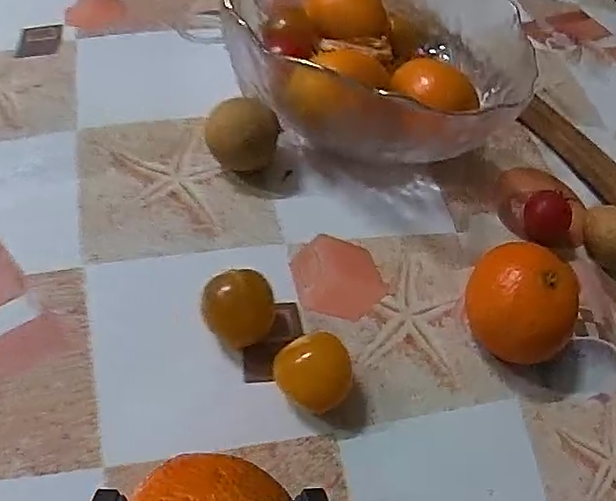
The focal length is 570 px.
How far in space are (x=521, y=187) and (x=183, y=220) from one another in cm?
14.1

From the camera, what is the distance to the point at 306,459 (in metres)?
0.15

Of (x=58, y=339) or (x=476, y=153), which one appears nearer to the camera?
(x=58, y=339)

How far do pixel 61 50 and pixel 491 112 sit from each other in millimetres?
178

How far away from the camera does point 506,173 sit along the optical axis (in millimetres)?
232

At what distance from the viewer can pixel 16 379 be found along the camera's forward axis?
14.4 centimetres

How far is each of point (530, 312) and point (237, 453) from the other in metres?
0.10

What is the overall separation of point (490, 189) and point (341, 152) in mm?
67

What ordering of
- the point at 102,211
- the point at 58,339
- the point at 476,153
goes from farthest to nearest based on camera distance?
the point at 476,153, the point at 102,211, the point at 58,339

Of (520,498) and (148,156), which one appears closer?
(520,498)

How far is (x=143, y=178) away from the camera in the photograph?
191mm

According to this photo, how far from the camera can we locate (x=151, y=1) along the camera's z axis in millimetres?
254

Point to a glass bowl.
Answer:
(508, 98)

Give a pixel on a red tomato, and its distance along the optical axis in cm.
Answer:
[547,215], 20.5 cm

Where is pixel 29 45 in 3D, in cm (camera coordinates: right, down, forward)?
(-12.0, -9.9, 22.4)

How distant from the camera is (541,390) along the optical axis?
179 millimetres

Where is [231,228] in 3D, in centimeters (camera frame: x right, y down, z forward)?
(-2.5, -0.8, 18.7)

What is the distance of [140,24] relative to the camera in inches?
9.55

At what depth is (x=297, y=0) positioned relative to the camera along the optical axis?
9.33 inches
